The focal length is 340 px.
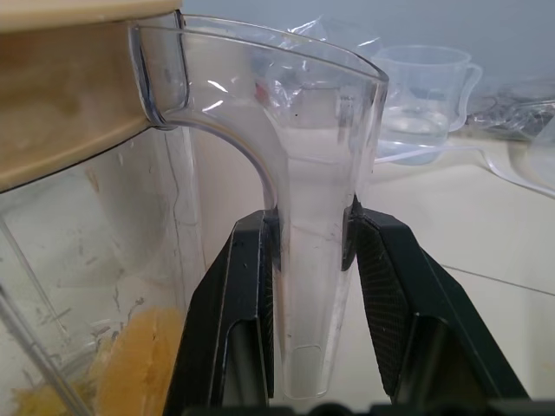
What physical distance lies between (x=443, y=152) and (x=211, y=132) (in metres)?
0.384

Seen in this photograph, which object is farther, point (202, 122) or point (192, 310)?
point (202, 122)

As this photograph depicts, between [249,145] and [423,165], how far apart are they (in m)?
0.342

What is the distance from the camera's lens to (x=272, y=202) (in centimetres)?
9.1

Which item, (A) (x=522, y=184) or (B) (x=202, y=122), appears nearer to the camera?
(B) (x=202, y=122)

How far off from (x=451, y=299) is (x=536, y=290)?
0.255m

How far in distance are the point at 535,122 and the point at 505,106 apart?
0.039 metres

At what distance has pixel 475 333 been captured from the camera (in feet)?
0.192

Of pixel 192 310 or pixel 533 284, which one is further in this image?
pixel 533 284

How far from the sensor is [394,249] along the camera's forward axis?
70 millimetres

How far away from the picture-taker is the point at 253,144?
0.090 metres

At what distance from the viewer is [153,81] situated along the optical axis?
7.8 cm

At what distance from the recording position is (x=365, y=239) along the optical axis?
8.2 centimetres

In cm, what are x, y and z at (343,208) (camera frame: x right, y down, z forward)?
(1.9, 0.0, 9.0)

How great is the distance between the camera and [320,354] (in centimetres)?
11.7

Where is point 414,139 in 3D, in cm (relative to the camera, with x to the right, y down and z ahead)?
(15.1, -7.2, 36.3)

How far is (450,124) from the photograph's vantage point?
1.203ft

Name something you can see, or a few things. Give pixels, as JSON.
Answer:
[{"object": "wall", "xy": [251, 12]}]
